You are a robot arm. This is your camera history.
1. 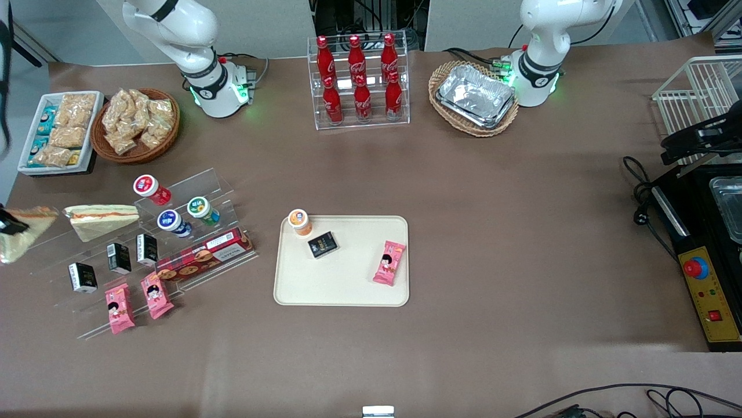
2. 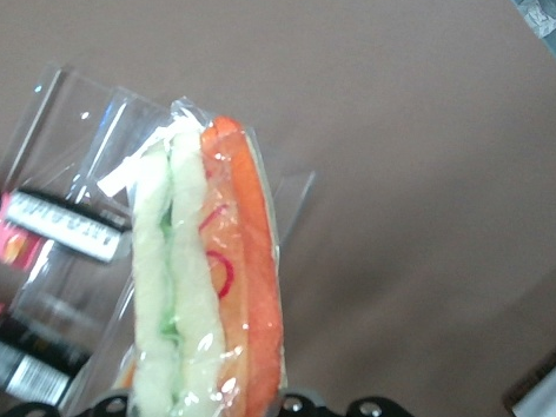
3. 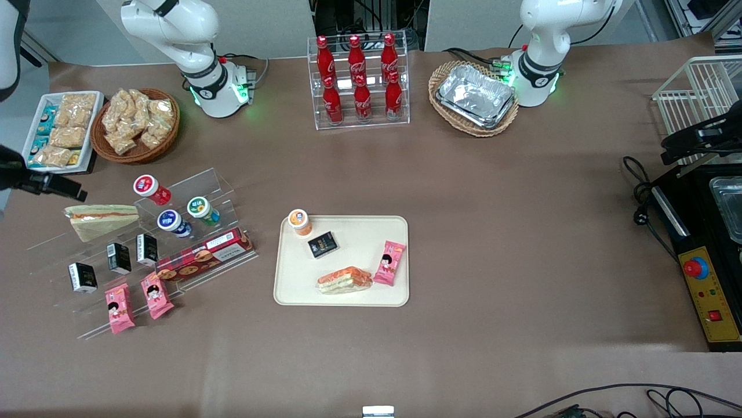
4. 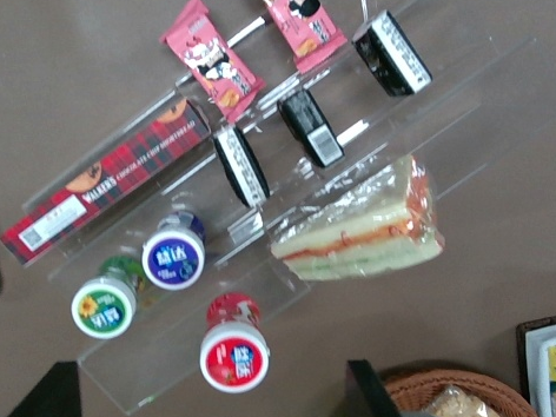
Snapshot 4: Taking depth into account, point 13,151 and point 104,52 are 163 millimetres apart.
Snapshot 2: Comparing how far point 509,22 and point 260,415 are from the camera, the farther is point 509,22.
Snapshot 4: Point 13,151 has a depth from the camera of 523 millimetres.
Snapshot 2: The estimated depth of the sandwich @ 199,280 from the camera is 116 millimetres.
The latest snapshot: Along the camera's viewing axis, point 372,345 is 627 millimetres out.
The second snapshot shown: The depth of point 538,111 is 458 millimetres.
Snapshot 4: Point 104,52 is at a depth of 510 millimetres.
